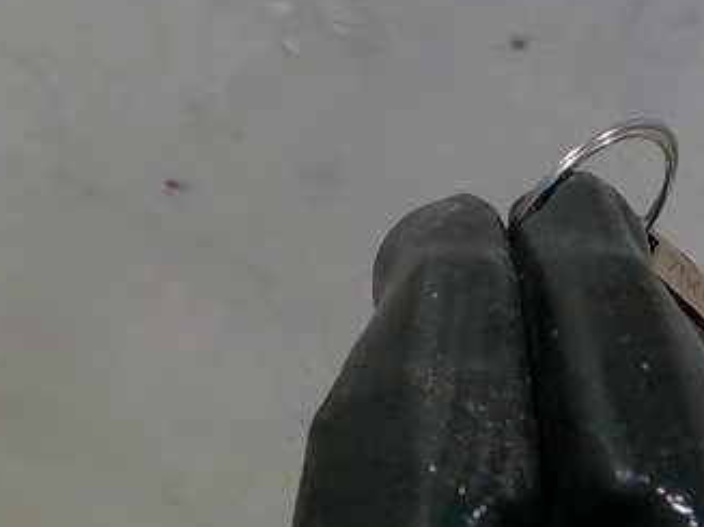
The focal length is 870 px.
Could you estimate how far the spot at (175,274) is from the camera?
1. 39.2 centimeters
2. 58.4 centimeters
2. 58.4 centimeters
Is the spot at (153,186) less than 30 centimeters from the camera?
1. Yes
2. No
2. No
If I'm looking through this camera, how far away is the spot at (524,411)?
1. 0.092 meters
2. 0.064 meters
2. 0.064 meters
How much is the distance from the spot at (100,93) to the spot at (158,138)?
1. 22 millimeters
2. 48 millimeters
2. 48 millimeters
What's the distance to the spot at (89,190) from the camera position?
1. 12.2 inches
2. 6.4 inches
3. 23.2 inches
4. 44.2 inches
3. 23.2 inches
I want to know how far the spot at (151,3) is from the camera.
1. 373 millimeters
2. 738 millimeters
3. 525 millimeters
3. 525 millimeters
